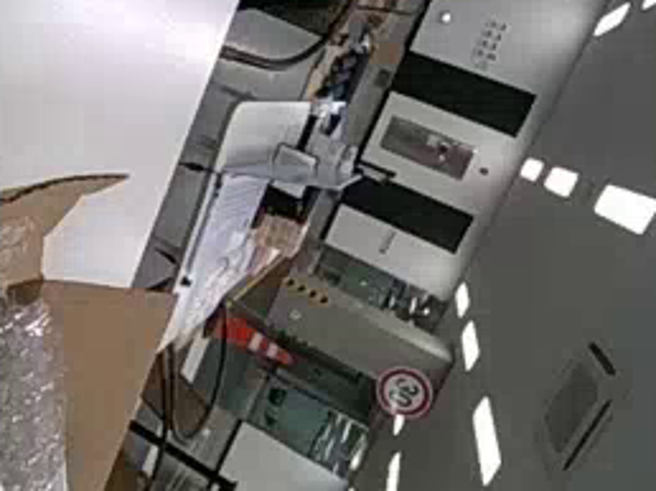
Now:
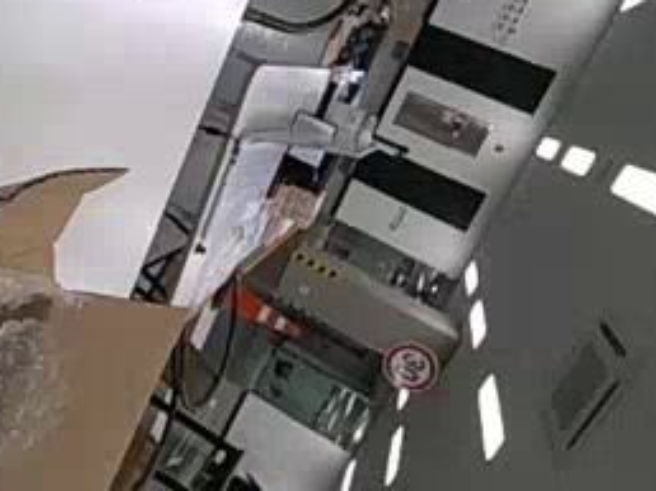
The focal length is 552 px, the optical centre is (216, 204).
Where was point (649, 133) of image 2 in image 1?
[627, 154]
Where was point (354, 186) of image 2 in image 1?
[343, 211]
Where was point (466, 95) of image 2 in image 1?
[449, 118]
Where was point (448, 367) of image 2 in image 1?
[443, 390]
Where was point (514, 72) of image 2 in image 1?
[496, 96]
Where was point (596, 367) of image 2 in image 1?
[586, 388]
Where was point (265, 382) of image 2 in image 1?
[259, 411]
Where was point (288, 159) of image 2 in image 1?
[271, 190]
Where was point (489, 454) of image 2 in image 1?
[486, 478]
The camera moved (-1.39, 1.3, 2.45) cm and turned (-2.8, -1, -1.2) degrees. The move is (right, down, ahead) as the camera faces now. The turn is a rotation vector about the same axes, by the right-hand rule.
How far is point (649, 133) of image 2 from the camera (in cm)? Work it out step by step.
In image 1: (627, 154)
Lens distortion: small
Corrected for the turn = (627, 154) rotated by (2.8, 1, 1.2) degrees = (646, 135)
Shift in x = 646 - 649 = -3 px, too small to triangulate
Depth: about 490.4 cm
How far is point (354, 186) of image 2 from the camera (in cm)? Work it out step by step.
In image 1: (343, 211)
Lens distortion: small
Corrected for the turn = (343, 211) rotated by (2.8, 1, 1.2) degrees = (353, 187)
Shift in x = 353 - 354 = -1 px, too small to triangulate
Depth: about 990.7 cm
